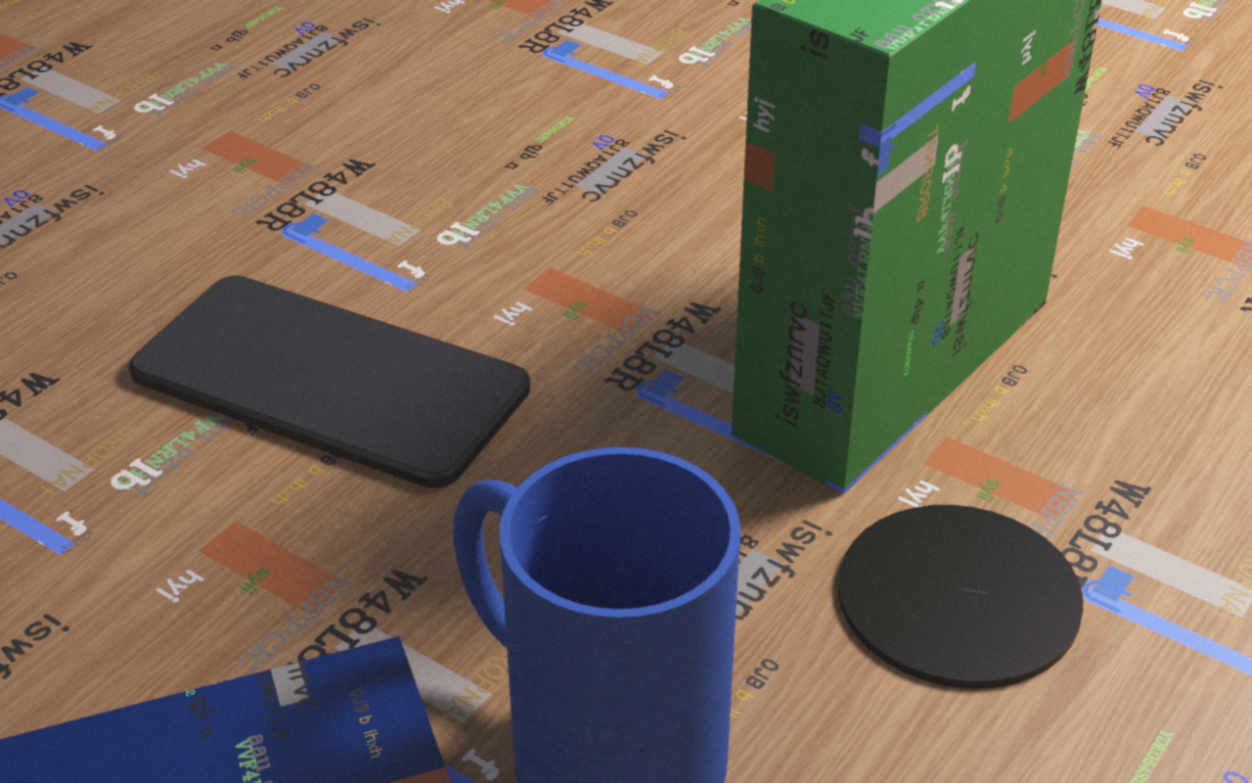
The distance between the lens and the mug seen at column 602, row 661 is 0.529 metres.
Going straight from the phone seen at column 334, row 380 to the mug seen at column 602, row 661 covers 0.264 metres.
Of the phone seen at column 334, row 380 and pixel column 781, row 48, the more remote from the camera is the phone seen at column 334, row 380.
